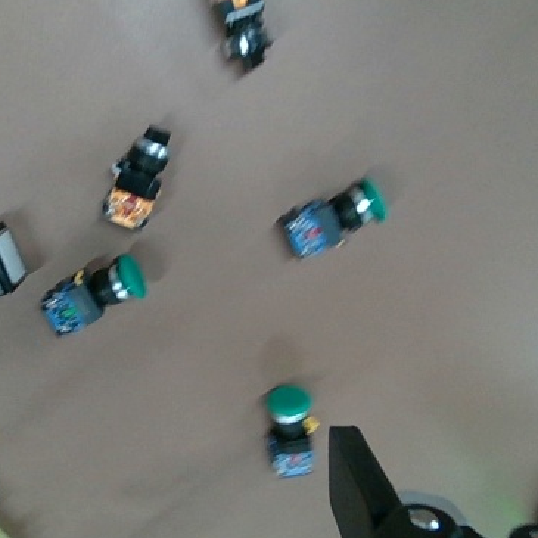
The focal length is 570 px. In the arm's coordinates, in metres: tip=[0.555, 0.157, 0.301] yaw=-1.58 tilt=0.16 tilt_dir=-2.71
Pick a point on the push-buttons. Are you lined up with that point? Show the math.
Push-buttons: pixel (95, 295)
Spot straight below the gripper: (154, 207)
Error right in the picture ≈ -0.048 m
Error up in the picture ≈ -0.064 m
Picture right, in the arm's axes = (cos(yaw), sin(yaw)) = (cos(-1.58), sin(-1.58)) = (-0.009, -1.000)
Picture up, in the arm's axes = (-sin(yaw), cos(yaw)) = (1.000, -0.009)
Move = error right × picture right + error up × picture up = -0.048 × (-0.009, -1.000) + (-0.064) × (1.000, -0.009) = (-0.064, 0.049) m
Goal = tip + move = (0.555, 0.157) + (-0.064, 0.049) = (0.491, 0.206) m
Distance to move = √((-0.064)² + 0.049²) = 0.081 m
Lined up (within 0.02 m)? 0.081 ≥ 0.02, so no
